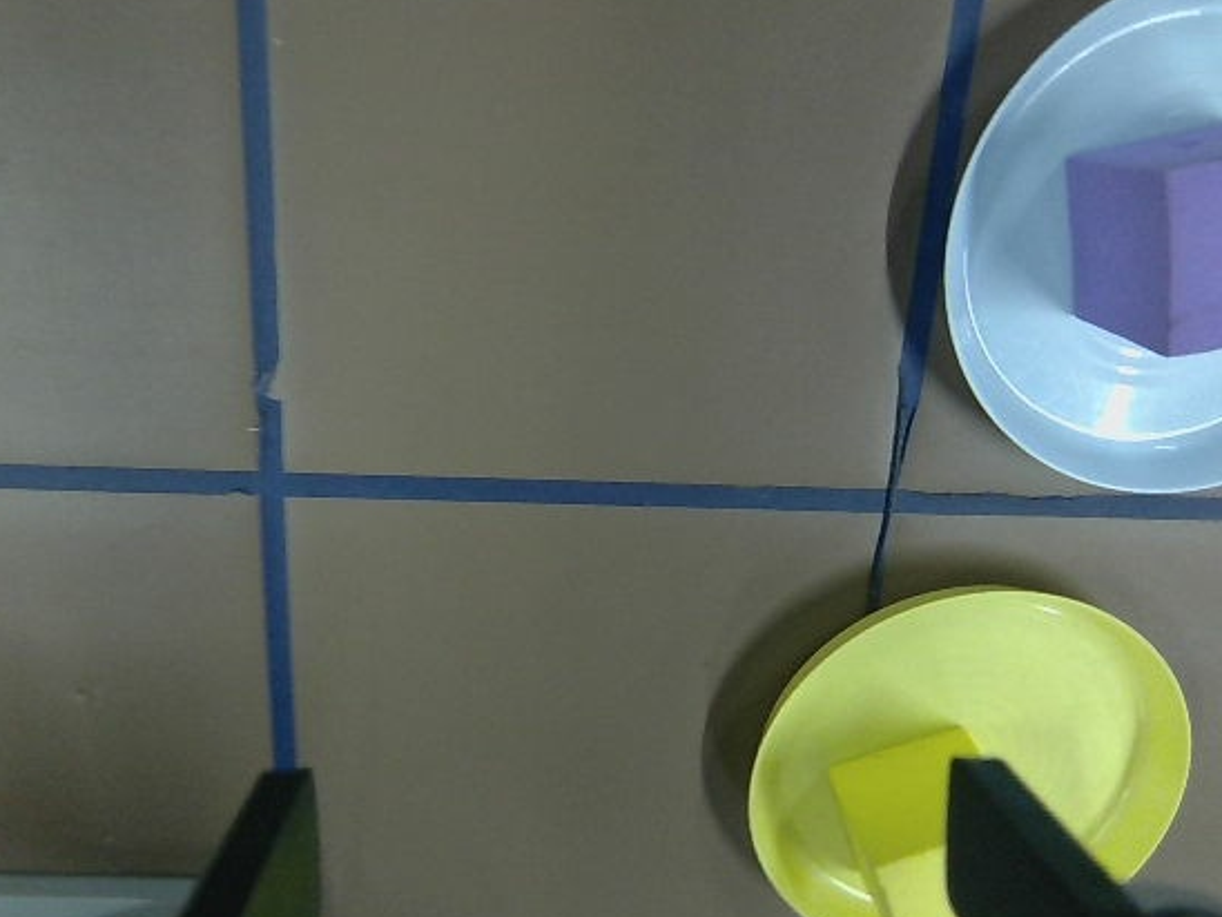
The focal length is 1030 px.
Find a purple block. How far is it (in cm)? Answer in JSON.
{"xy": [1160, 206], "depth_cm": 32.1}
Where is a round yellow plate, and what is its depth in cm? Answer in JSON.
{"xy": [1058, 690], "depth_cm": 43.8}
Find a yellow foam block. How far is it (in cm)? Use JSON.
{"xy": [893, 793], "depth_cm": 41.9}
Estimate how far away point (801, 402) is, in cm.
39.6
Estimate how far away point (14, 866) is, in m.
0.451
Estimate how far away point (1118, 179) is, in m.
0.340
